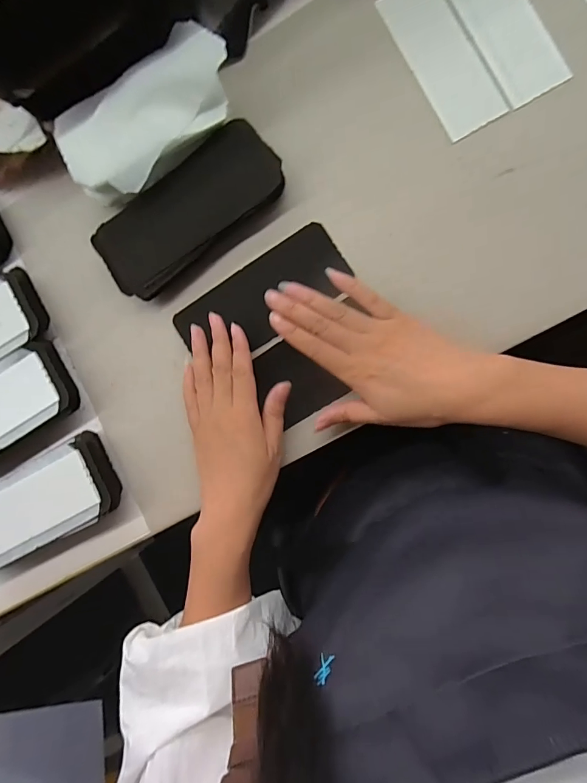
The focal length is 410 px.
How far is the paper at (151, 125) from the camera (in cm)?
36.6
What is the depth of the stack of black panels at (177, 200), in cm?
38.5
